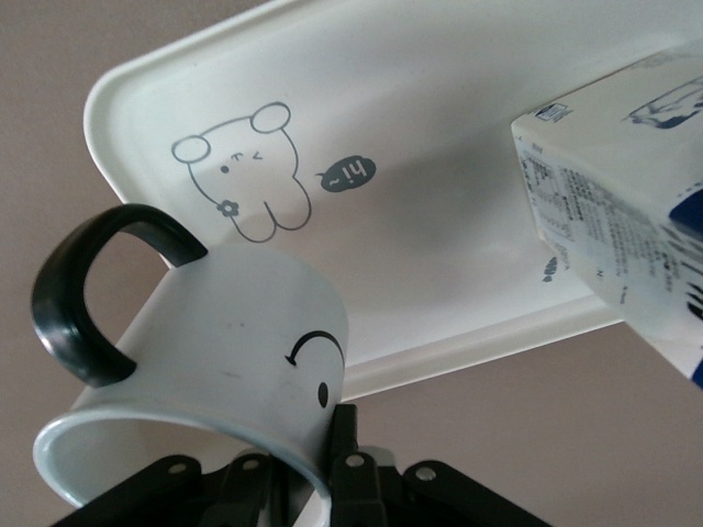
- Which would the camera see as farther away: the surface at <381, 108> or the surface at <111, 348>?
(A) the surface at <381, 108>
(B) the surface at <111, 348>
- A
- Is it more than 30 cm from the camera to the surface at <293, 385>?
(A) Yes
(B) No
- B
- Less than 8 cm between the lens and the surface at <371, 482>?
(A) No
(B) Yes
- A
